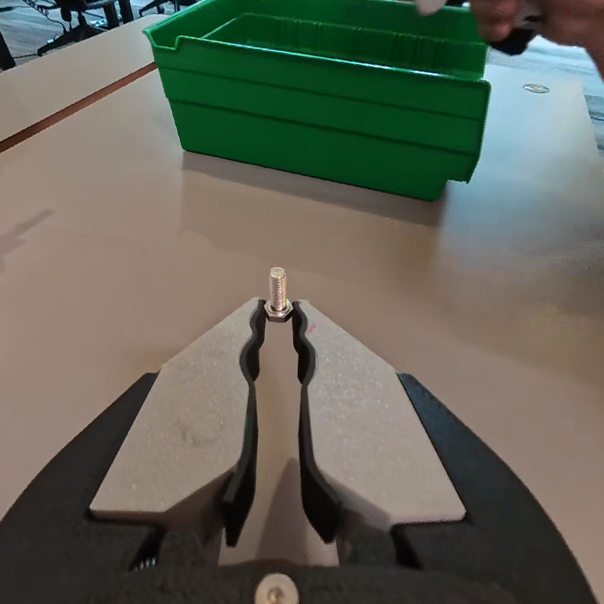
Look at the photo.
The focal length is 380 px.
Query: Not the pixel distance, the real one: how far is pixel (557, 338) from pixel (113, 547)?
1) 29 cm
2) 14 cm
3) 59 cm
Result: 1
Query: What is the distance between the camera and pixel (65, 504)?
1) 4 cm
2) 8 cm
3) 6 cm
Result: 3
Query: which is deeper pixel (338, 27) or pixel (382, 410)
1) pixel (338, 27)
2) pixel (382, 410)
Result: 1
